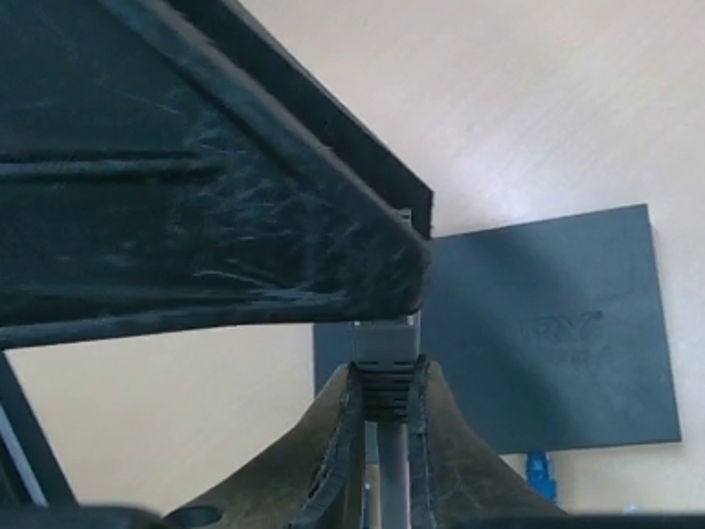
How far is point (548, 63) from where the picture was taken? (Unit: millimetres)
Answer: Approx. 356 mm.
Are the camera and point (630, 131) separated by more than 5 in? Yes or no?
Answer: Yes.
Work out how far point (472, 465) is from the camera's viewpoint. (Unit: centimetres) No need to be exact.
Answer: Approx. 9 cm.
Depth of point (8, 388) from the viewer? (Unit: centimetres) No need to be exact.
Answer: Approx. 44 cm.
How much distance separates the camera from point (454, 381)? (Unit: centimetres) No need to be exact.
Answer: Approx. 31 cm.
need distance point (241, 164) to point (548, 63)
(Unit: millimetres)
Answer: Approx. 284 mm.
